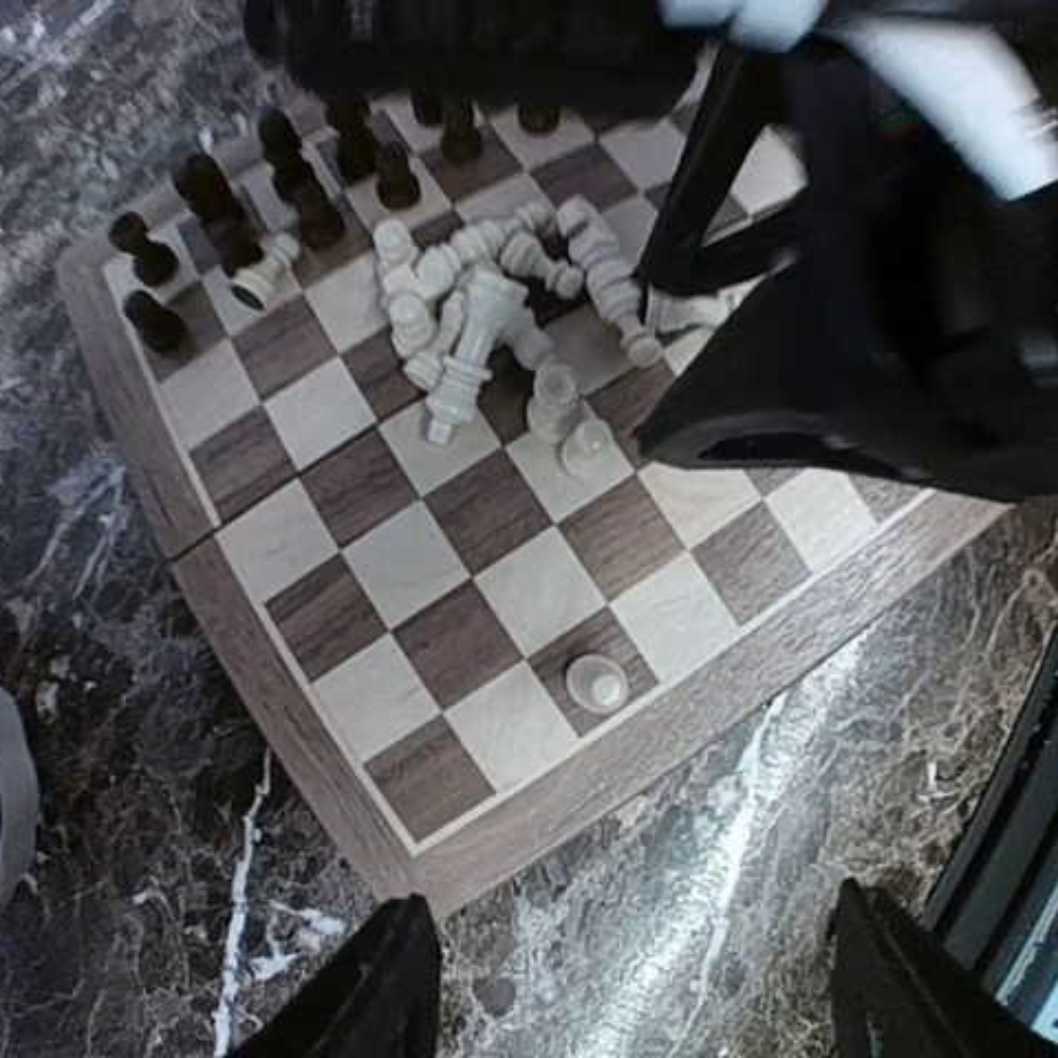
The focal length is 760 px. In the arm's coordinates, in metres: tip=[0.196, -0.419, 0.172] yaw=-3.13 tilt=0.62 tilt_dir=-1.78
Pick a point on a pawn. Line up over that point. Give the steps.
Pawn: at (155, 263)
Spot straight below the gripper: (569, 789)
Gap right in the image ≈ -0.149 m
Gap up in the image ≈ 0.175 m
Image right, in the arm's axes = (cos(yaw), sin(yaw)) = (cos(-3.13), sin(-3.13)) = (-1.000, -0.012)
Image up, in the arm's axes = (-sin(yaw), cos(yaw)) = (0.012, -1.000)
Move = gap right · image right + gap up · image up = -0.149 · (-1.000, -0.012) + 0.175 · (0.012, -1.000) = (0.151, -0.173) m
Goal = tip + move = (0.196, -0.419) + (0.151, -0.173) = (0.347, -0.592) m
Length of the move = √(0.151² + (-0.173)²) = 0.230 m
Lined up already (within 0.02 m)? 0.230 ≥ 0.02, so no
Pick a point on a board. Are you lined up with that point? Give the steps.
Board: at (400, 594)
Spot straight below the gripper: (569, 789)
Gap right in the image ≈ -0.051 m
Gap up in the image ≈ 0.061 m
Image right, in the arm's axes = (cos(yaw), sin(yaw)) = (cos(-3.13), sin(-3.13)) = (-1.000, -0.012)
Image up, in the arm's axes = (-sin(yaw), cos(yaw)) = (0.012, -1.000)
Move = gap right · image right + gap up · image up = -0.051 · (-1.000, -0.012) + 0.061 · (0.012, -1.000) = (0.052, -0.060) m
Goal = tip + move = (0.196, -0.419) + (0.052, -0.060) = (0.248, -0.479) m
Length of the move = √(0.052² + (-0.060)²) = 0.079 m
Lined up (within 0.02 m)? 0.079 ≥ 0.02, so no
